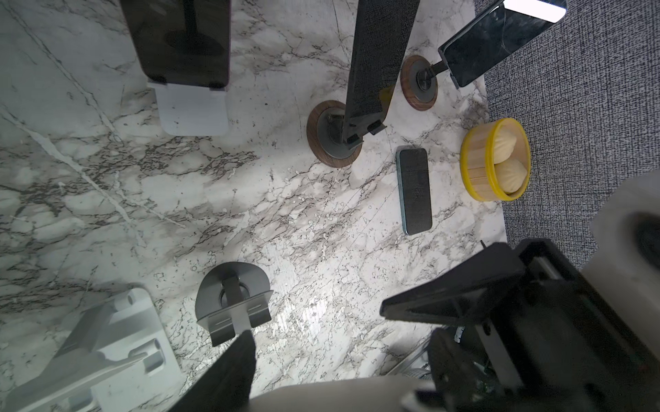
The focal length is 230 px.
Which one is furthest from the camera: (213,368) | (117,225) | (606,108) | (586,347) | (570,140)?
(570,140)

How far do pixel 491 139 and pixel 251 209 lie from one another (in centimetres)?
45.8

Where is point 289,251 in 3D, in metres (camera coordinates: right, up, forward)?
(-0.070, -0.052, 0.321)

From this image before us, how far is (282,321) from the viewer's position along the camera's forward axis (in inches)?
12.48

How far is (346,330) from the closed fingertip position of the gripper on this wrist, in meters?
0.30

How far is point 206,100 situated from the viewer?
264mm

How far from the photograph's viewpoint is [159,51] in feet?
0.64

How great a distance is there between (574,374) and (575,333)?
18 mm

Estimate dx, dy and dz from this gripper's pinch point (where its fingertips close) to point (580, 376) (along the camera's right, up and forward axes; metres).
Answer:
(0.105, -0.016, 0.006)

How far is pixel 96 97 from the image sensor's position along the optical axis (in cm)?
22.6

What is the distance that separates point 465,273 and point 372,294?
27.9cm

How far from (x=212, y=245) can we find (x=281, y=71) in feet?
0.76

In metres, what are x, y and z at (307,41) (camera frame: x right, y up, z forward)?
(-0.047, 0.228, 0.332)

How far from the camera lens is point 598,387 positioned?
9.3cm

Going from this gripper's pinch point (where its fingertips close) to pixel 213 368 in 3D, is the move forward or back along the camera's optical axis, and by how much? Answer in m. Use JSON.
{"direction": "back", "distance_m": 0.025}

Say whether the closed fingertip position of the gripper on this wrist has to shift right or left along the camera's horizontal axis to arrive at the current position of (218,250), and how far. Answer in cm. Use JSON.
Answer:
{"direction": "left", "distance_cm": 14.6}

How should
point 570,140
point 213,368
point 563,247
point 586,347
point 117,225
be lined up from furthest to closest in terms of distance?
point 563,247 > point 570,140 > point 117,225 > point 586,347 > point 213,368

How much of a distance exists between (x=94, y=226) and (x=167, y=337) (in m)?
0.13

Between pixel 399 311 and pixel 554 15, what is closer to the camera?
pixel 399 311

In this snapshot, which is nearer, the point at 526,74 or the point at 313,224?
the point at 313,224

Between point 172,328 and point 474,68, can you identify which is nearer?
point 172,328

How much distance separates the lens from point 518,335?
5.29 inches

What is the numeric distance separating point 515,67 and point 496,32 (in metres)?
0.29

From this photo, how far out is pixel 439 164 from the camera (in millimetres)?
469

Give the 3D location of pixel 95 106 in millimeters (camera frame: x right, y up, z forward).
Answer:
(-240, 96, 226)

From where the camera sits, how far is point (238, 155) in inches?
11.36

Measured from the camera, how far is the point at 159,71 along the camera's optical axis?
20.8 centimetres
